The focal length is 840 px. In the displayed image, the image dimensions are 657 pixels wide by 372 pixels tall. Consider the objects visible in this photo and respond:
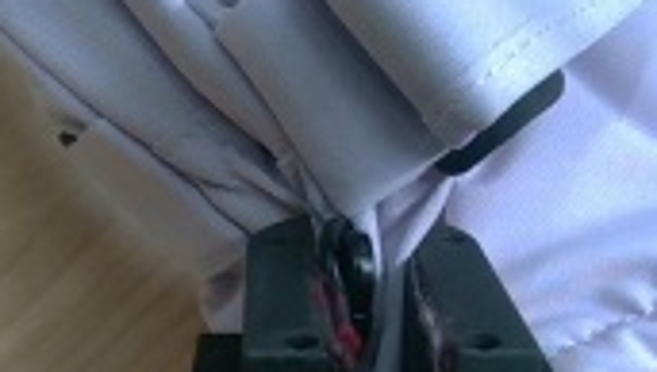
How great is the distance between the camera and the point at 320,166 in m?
0.098

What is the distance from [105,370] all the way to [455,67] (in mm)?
117

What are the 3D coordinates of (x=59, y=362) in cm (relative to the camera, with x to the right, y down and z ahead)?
(-5.8, 3.8, 17.4)

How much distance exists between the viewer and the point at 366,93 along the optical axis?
9.8 cm

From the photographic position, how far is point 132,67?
11.0 cm

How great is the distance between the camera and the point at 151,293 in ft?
0.629

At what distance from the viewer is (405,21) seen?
94 mm

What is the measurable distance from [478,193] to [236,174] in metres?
0.038

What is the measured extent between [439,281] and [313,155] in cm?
2.1

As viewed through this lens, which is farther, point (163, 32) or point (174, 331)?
point (174, 331)

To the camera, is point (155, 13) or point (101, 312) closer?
point (155, 13)

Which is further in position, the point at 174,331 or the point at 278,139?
the point at 174,331

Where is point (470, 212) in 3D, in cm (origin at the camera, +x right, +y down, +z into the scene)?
(2.1, 0.4, 12.4)

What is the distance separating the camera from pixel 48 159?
20.2cm

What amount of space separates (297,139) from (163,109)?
2.1 centimetres

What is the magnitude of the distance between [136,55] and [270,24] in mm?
22

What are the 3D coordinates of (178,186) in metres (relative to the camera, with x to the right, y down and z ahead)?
(-0.020, 0.000, 0.111)

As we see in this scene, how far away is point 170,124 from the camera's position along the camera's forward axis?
4.26 inches

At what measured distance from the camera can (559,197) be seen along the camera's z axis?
5.09 inches

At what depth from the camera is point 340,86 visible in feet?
0.322

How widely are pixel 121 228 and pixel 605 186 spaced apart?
0.114 meters
